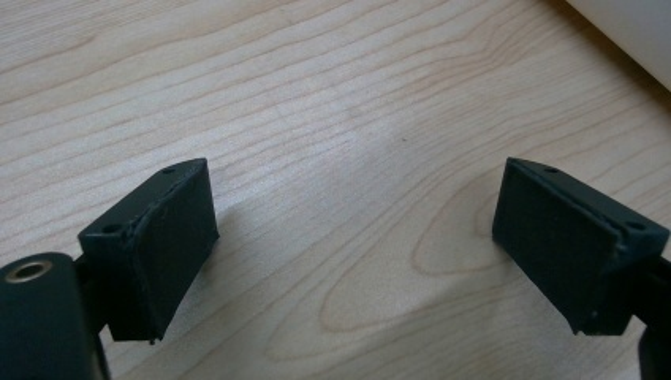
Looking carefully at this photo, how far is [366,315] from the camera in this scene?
9.1 cm

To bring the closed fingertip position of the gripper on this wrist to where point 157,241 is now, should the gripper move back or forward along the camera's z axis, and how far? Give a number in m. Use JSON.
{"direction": "back", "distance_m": 0.040}

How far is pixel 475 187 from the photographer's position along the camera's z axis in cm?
10.6

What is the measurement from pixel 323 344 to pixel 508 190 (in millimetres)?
61

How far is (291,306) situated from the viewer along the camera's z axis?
0.092 meters

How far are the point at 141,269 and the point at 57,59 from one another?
0.359 feet

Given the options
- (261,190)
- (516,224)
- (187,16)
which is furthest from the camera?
(187,16)

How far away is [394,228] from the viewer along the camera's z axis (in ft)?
0.330

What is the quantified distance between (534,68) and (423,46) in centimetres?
4.2

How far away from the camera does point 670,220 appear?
10.3 cm

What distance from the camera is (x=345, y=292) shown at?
93mm

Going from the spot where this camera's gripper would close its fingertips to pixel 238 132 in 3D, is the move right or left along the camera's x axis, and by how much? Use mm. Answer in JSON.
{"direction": "left", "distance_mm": 37}

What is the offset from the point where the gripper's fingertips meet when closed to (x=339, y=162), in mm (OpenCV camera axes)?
(-4, -4, 1)

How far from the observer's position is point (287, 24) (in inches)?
5.22

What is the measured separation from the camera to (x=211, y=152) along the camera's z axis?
0.361ft

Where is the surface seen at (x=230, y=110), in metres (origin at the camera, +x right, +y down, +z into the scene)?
(-0.036, -0.027, 0.116)

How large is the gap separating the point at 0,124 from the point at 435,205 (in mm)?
144

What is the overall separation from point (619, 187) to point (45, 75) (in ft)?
0.648

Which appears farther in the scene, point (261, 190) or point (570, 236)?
point (261, 190)

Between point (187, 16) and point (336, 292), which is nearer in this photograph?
point (336, 292)

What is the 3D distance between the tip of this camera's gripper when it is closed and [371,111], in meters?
0.025

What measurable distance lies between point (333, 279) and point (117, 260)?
5.2 centimetres

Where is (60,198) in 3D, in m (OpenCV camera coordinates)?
(-0.083, 0.003, 0.103)

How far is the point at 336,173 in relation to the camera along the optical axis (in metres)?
0.108

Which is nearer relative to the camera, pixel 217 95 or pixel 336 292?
pixel 336 292

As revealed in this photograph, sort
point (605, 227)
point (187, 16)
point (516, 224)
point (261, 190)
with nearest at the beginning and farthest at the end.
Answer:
point (605, 227) → point (516, 224) → point (261, 190) → point (187, 16)

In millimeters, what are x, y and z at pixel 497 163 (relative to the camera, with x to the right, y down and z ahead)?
(52, -8, 110)
